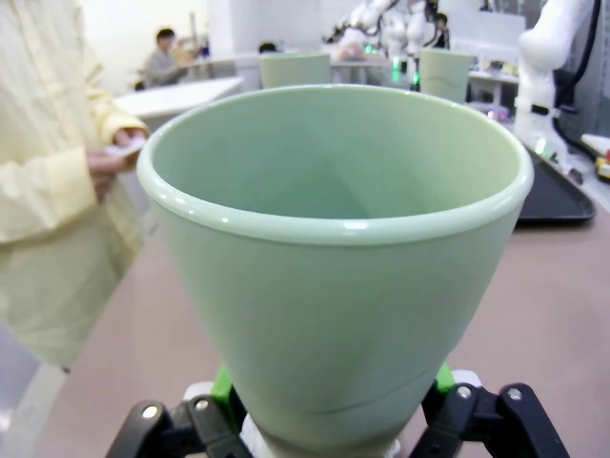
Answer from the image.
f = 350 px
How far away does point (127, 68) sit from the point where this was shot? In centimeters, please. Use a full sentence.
Point (127, 68) lies at roughly 419.3 centimeters from the camera.

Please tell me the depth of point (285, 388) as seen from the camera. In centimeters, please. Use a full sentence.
From where the picture was taken, point (285, 388) is about 7.9 centimeters away.

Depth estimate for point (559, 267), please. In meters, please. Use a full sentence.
The estimated depth of point (559, 267) from the camera is 0.275 meters.

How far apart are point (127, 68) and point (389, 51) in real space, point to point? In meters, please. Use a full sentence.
The distance of point (127, 68) from point (389, 51) is about 3.768 meters.

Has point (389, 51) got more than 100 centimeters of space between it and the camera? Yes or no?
Yes.

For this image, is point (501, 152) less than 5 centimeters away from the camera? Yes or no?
No.

